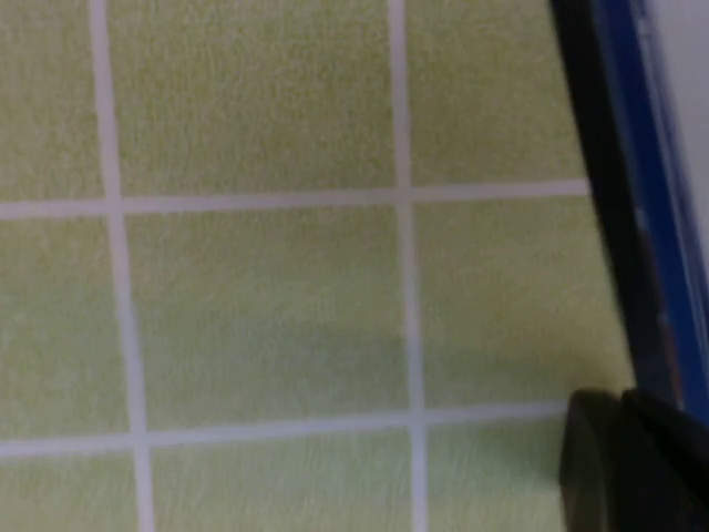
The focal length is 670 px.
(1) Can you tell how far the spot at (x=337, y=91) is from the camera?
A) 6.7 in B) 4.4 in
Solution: B
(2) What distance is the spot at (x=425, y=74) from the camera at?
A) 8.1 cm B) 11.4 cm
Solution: B
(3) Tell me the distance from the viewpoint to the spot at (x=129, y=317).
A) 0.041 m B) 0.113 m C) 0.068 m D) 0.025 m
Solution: B
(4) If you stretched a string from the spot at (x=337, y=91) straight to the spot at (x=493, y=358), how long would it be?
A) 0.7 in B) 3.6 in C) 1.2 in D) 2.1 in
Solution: D
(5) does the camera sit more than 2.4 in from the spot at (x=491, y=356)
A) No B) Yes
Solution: B
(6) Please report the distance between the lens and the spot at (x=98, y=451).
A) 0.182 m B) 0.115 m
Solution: B
